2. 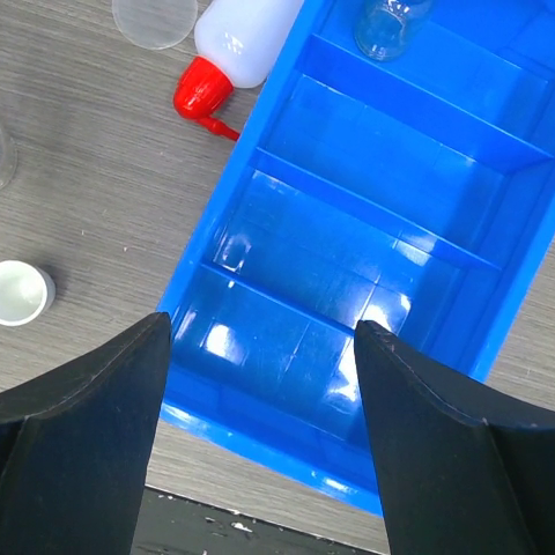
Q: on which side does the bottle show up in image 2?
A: Right.
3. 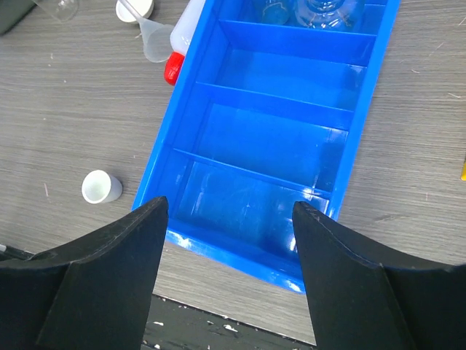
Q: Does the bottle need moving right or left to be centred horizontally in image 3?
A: Left.
